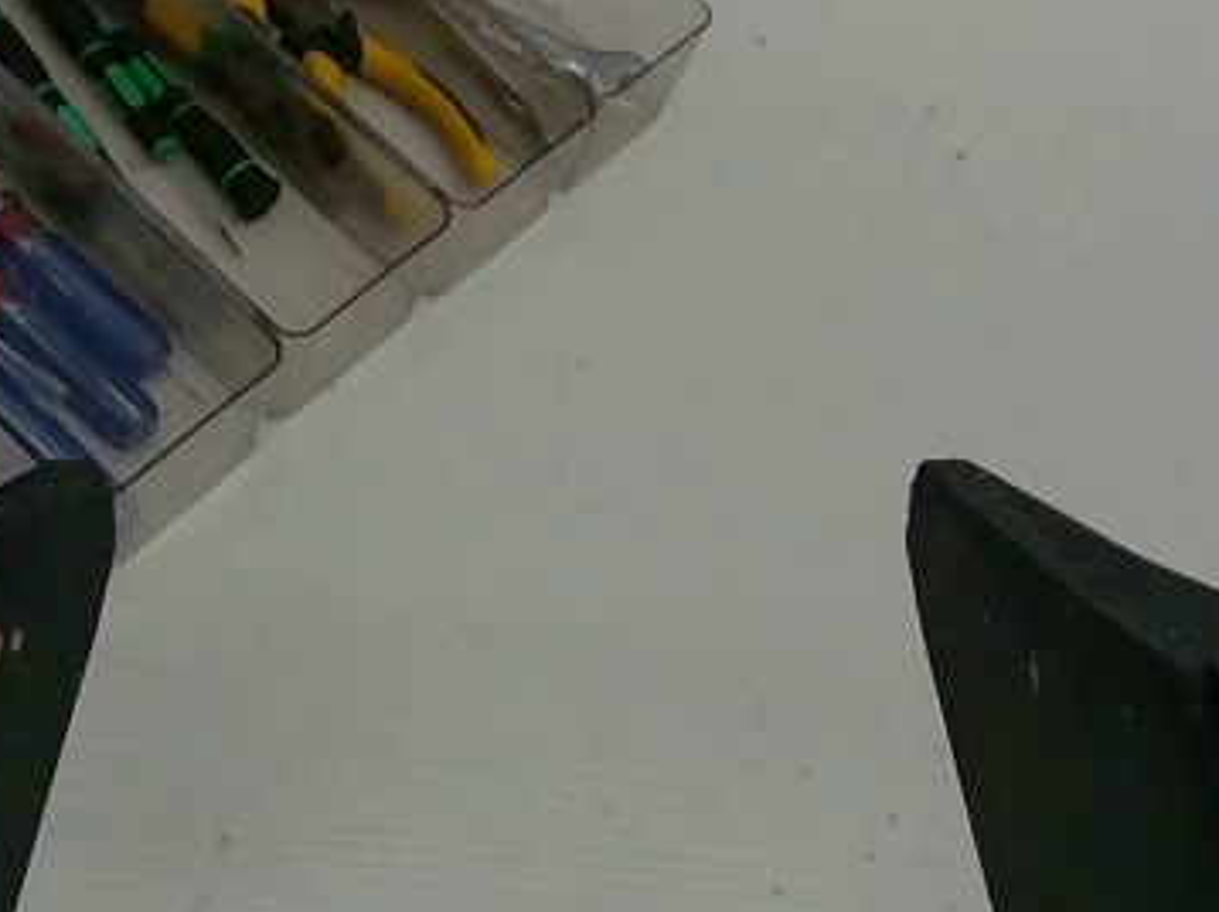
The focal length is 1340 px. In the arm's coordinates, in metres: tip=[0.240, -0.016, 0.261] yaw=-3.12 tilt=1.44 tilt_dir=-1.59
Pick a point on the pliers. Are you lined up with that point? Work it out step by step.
Pliers: pixel (287, 1)
Where the gripper would land if it went straight down: (269, 887)
Offset right in the image ≈ -0.028 m
Offset up in the image ≈ 0.331 m
Image right, in the arm's axes = (cos(yaw), sin(yaw)) = (cos(-3.12), sin(-3.12)) = (-1.000, -0.022)
Image up, in the arm's axes = (-sin(yaw), cos(yaw)) = (0.022, -1.000)
Move = offset right × image right + offset up × image up = -0.028 × (-1.000, -0.022) + 0.331 × (0.022, -1.000) = (0.035, -0.330) m
New position = tip + move = (0.240, -0.016) + (0.035, -0.330) = (0.275, -0.346) m
Distance to move = √(0.035² + (-0.330)²) = 0.332 m
Lined up (within 0.02 m)? 0.332 ≥ 0.02, so no
